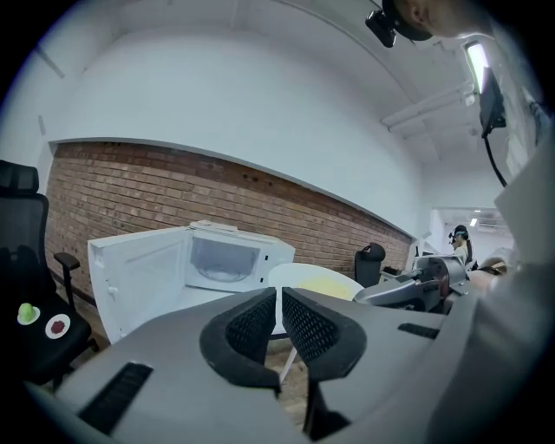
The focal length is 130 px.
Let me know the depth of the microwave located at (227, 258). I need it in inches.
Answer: Around 28.7 inches.
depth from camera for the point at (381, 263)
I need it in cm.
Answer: Maybe 117.7 centimetres.
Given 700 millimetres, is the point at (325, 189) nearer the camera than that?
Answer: No
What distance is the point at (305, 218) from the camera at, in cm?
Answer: Roughly 107.7 centimetres from the viewpoint.
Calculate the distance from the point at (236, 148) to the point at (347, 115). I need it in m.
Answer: Straight line: 1.188 metres.
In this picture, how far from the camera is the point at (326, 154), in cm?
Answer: 95.0 centimetres, roughly.
